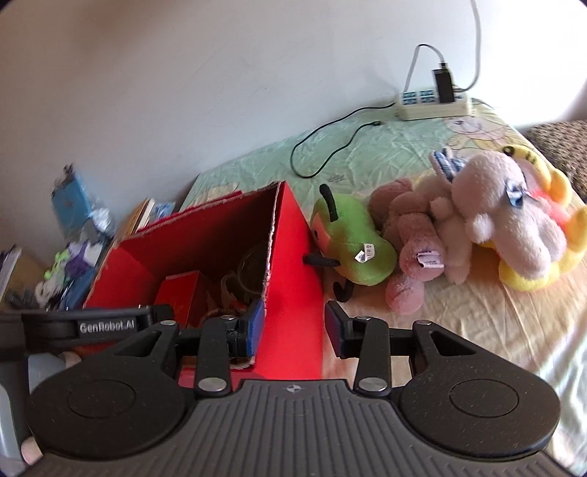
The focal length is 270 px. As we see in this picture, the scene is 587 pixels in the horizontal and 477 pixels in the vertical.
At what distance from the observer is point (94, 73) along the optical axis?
50.4cm

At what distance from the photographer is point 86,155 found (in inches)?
27.02

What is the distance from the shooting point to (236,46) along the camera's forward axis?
0.506 meters

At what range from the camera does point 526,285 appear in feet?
0.567

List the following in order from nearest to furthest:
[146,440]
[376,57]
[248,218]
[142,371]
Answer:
[146,440], [142,371], [248,218], [376,57]

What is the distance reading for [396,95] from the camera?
53.2cm

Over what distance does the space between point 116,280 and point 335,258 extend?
1.050 ft

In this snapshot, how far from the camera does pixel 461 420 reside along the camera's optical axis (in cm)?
3.9

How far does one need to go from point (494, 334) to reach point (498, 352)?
0.75 inches

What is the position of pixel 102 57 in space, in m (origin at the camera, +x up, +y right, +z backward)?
(0.485, -0.517, -0.475)

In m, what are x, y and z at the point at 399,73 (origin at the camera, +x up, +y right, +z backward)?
(0.390, 0.249, -0.532)

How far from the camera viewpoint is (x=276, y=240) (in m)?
0.219

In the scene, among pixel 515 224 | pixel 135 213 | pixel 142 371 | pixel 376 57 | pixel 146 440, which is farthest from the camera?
pixel 135 213

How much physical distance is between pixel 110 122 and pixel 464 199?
33.93 inches

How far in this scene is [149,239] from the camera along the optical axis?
13.92 inches

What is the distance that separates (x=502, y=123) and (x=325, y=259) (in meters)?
0.463

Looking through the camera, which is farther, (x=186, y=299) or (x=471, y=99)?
(x=471, y=99)

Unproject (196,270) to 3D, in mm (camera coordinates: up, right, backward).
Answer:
(-50, -150, -396)

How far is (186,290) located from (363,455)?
35.1 centimetres

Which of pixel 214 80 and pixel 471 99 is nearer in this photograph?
pixel 471 99

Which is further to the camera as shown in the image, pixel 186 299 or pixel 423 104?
pixel 423 104

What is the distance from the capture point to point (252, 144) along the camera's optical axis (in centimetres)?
68.8

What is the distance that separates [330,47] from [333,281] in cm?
51.4
